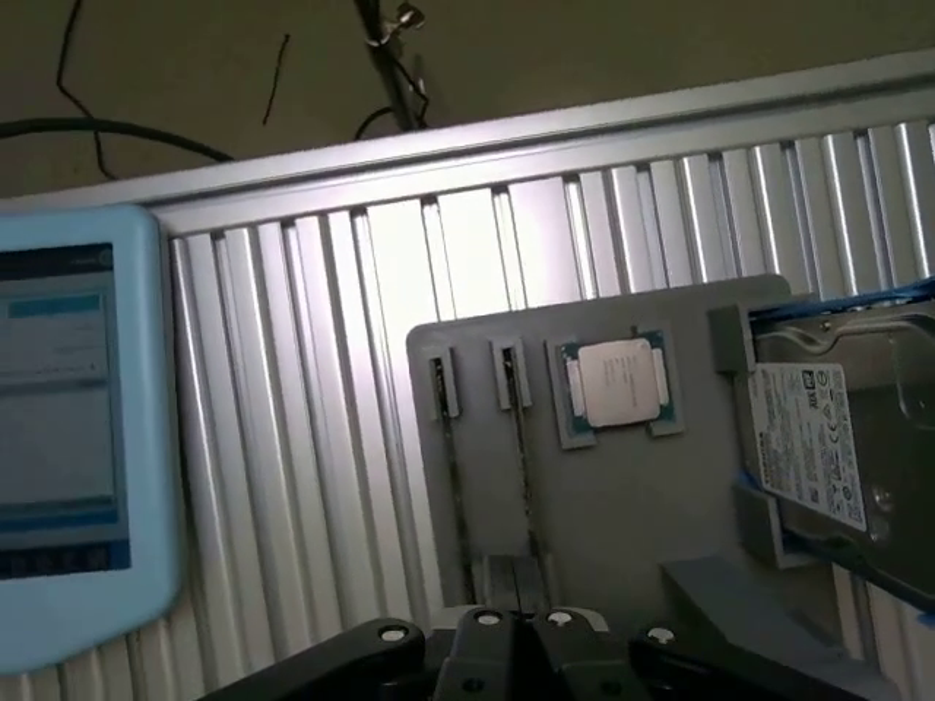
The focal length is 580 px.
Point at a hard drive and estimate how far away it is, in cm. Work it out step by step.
Location: (840, 440)
Edges: (842, 301), (842, 564)
Span in pixels = 564 − 301 = 263 px
Physical span ≈ 10.4 cm
Depth = focal length × physical span ÷ span in pixels = 580 × 10.4 ÷ 263 = 22.9 cm
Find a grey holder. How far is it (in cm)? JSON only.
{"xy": [628, 497], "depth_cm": 30.5}
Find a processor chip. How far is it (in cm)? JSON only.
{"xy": [620, 381], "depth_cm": 29.3}
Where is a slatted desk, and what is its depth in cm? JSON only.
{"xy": [308, 440], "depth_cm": 31.6}
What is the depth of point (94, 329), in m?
0.29
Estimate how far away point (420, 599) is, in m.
0.31
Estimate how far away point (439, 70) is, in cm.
125.2
